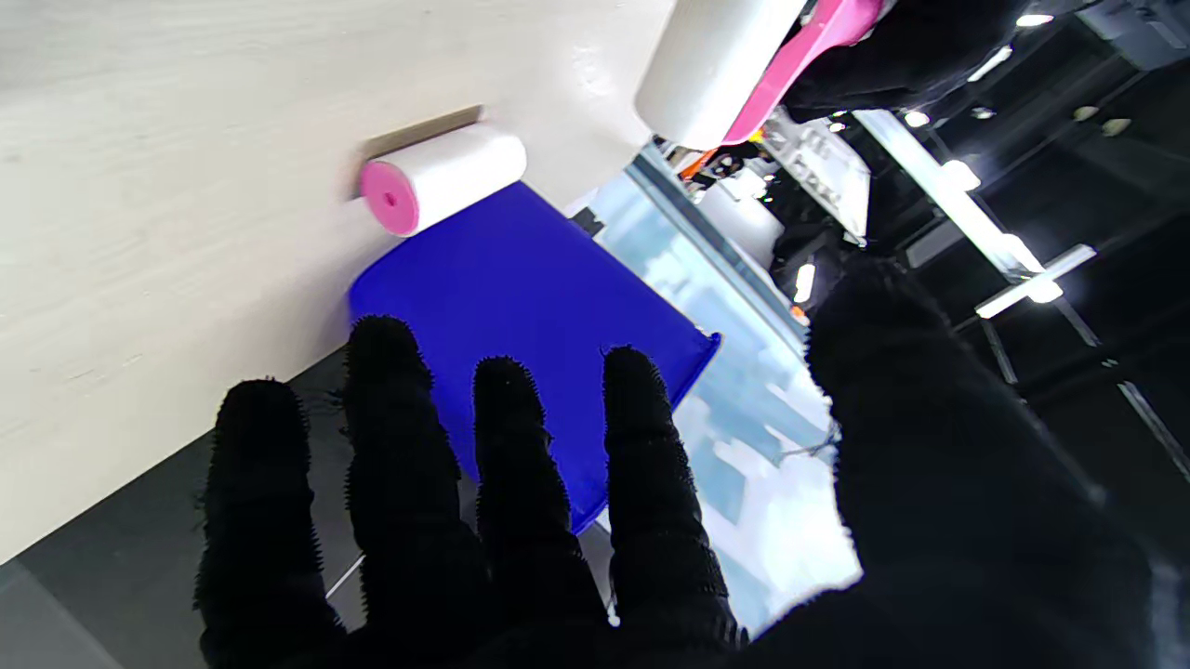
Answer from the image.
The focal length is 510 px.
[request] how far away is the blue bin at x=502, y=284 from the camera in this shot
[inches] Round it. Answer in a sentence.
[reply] The z-distance from the camera to the blue bin at x=502, y=284 is 16 in.
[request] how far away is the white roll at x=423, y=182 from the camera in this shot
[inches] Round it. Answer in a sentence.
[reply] The z-distance from the camera to the white roll at x=423, y=182 is 11 in.
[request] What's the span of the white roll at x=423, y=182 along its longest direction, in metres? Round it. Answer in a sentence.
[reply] Judging from the image, the white roll at x=423, y=182 is about 0.10 m long.
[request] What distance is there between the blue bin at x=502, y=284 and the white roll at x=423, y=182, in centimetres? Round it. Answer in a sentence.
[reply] The actual distance between the blue bin at x=502, y=284 and the white roll at x=423, y=182 is close to 14 cm.
